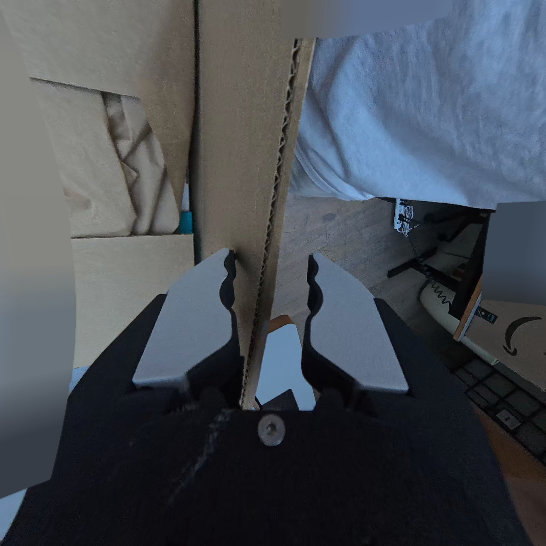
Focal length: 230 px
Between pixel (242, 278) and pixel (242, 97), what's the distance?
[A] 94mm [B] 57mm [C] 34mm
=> A
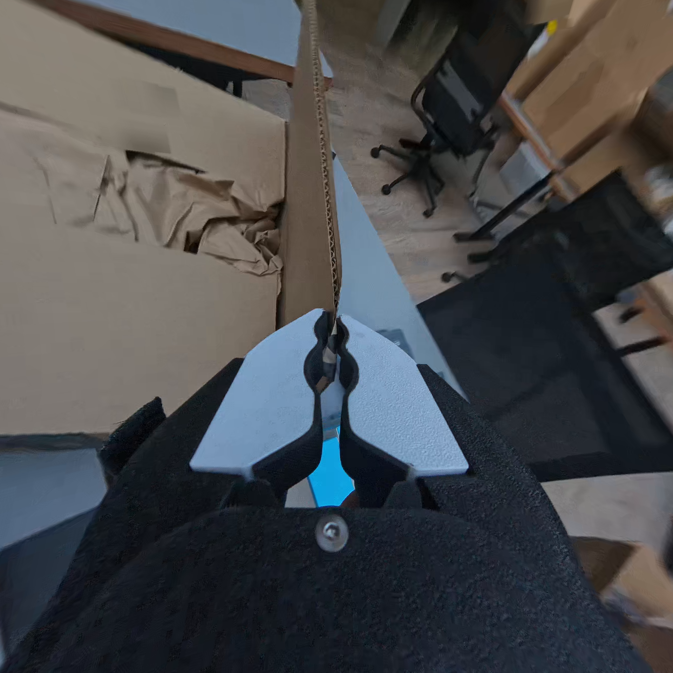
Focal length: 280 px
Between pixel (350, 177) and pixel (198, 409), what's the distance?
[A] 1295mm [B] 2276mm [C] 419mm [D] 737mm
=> B
